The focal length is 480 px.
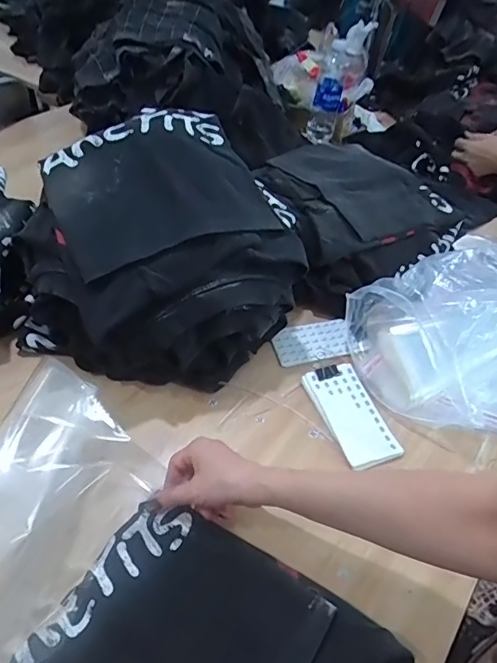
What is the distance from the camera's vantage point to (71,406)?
18.45 inches

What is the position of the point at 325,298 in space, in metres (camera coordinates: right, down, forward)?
(0.115, -0.049, 0.711)

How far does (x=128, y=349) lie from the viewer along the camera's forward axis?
1.760 feet

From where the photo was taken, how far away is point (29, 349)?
63.2 centimetres

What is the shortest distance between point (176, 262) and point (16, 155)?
744 millimetres

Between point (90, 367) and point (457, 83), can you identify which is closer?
point (90, 367)

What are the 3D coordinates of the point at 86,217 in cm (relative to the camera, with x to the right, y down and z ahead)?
(-18.6, -13.1, 54.8)

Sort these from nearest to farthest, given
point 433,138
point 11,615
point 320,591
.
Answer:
point 11,615 → point 320,591 → point 433,138

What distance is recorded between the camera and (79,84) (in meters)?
0.831

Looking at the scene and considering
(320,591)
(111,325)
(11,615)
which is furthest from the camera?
(111,325)

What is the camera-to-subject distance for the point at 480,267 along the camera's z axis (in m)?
0.715

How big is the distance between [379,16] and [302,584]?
1176 millimetres

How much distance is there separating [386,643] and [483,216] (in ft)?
2.624

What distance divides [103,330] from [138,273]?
0.073m

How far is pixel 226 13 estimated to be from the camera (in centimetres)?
90.0

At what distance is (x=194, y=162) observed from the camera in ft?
1.943

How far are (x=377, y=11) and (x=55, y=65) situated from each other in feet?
2.469

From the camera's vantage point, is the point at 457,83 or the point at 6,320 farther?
the point at 457,83

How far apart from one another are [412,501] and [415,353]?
0.897 ft

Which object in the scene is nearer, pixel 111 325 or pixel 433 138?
pixel 111 325

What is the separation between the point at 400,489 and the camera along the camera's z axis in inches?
15.64

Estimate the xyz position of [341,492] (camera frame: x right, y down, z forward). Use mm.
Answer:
(81, 142, 419)

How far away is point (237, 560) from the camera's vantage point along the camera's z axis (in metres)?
0.475
